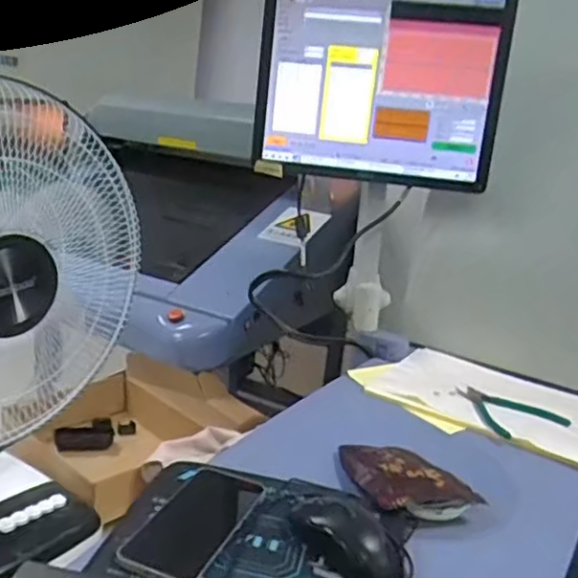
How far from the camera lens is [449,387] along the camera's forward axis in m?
0.954

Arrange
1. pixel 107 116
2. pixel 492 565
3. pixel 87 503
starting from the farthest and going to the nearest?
pixel 107 116 → pixel 87 503 → pixel 492 565

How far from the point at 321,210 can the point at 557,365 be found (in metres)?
0.929

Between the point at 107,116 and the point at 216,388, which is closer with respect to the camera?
the point at 216,388

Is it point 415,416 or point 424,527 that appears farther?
point 415,416

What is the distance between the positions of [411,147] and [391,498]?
0.537m

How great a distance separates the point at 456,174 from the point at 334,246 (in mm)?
928

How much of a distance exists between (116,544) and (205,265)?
3.872 ft

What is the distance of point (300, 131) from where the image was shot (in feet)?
3.302

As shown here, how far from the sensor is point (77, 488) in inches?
38.45

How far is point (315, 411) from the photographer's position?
89.5 cm

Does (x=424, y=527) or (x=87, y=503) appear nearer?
(x=424, y=527)

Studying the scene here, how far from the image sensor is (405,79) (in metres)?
0.948

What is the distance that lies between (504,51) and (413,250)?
1.272 feet

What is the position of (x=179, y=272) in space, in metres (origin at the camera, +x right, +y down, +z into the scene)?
(-0.312, -0.048, 1.844)

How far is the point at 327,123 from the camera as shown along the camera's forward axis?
39.15 inches

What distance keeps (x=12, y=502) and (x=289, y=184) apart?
4.241 feet

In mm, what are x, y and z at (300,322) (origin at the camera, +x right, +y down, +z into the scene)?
(32, 97, 1916)

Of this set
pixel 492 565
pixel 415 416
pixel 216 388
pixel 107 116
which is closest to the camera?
pixel 492 565

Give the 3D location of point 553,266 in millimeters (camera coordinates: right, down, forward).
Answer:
(440, -38, 1093)

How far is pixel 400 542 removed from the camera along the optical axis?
24.13 inches

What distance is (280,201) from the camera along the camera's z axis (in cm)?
193.8

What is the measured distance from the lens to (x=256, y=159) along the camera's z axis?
1.035 meters
